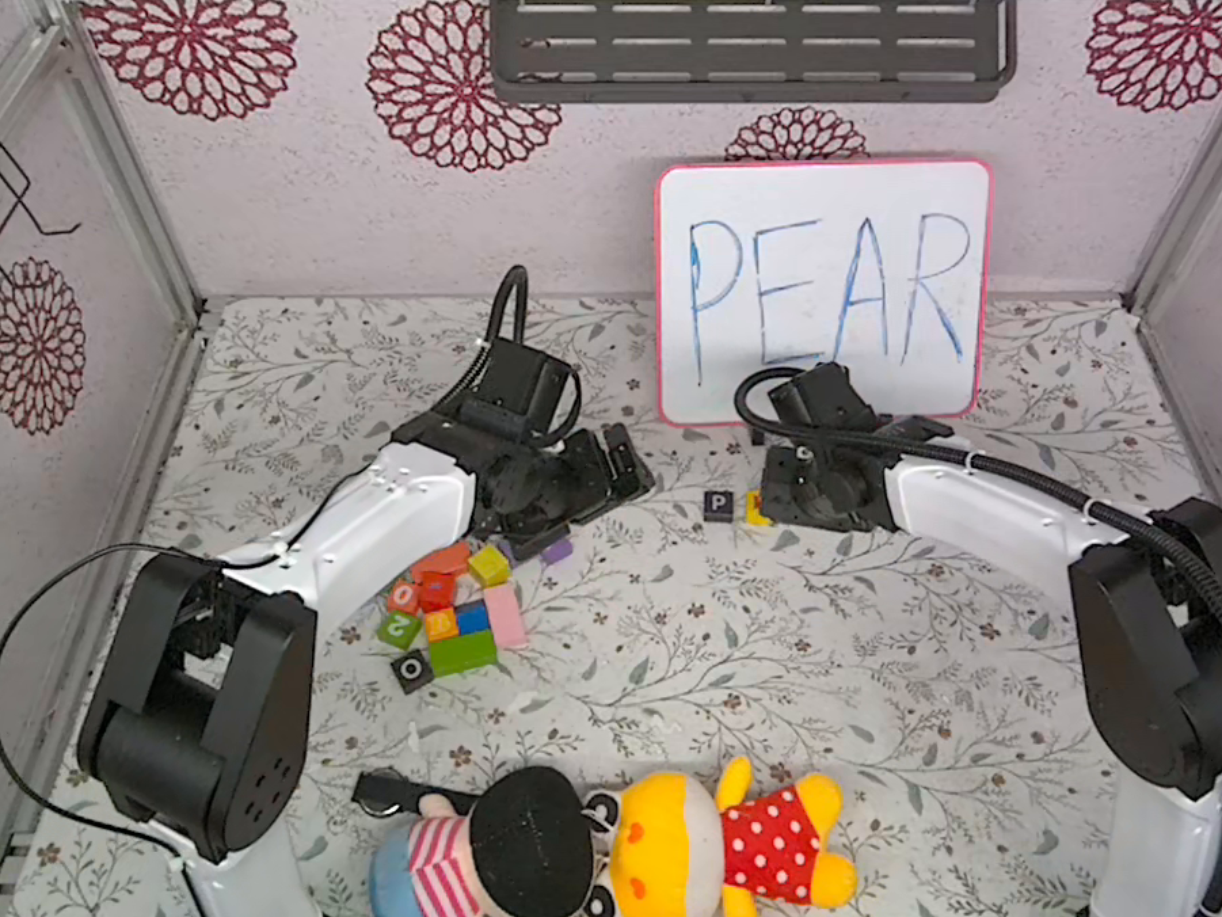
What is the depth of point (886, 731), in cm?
90.0
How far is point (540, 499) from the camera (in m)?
0.781
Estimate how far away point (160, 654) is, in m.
0.486
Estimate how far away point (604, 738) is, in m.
0.898
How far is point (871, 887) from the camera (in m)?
0.819
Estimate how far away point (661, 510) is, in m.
1.046
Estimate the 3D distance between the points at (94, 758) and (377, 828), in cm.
40.1
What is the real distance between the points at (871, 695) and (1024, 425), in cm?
38.4
